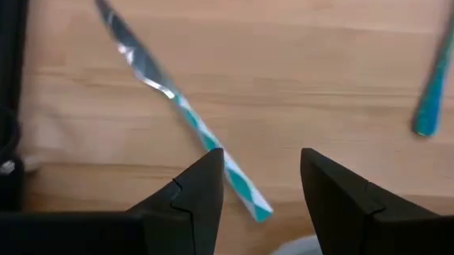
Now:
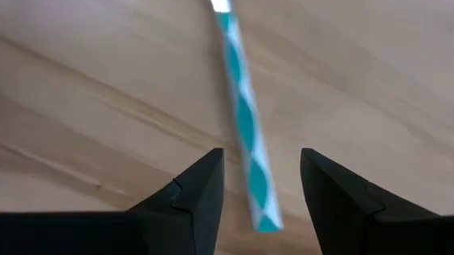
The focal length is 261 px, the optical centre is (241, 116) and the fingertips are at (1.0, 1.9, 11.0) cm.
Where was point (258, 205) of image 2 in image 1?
[247, 200]
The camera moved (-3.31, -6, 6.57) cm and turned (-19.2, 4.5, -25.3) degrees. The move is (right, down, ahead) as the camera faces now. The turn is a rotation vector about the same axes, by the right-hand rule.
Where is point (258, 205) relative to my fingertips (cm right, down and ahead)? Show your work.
Match in image 1: (247, 200)
Lens distortion: small
With the camera's turn undone = (247, 200) rotated by (19.2, -4.5, 25.3) degrees = (211, 103)
Disparity in y = 103 - 205 = -102 px
Pixels from centre = 103 - 116 = -13 px
Depth = (focal length · move down - pixels from centre · move ahead) / disparity = (261 · (-6) - (-13) · 6.57) / (-102) = (-1566 - (-85.41)) / (-102) = -1480.59 / (-102) = 14.5 cm
Right of the camera = (x - centre x) · depth / focal length = (258 - 241) · 14.5 / 261 = 0.9 cm
Down from the camera = (y - centre y) · depth / focal length = (205 - 116) · 14.5 / 261 = 4.9 cm
Offset = (right, down, depth) - fingertips = (0.9, 4.9, 14.5) - (1.0, 1.9, 11.0) = (-0.1, 3.0, 3.5) cm
Would closing now pinch that exact spot? no
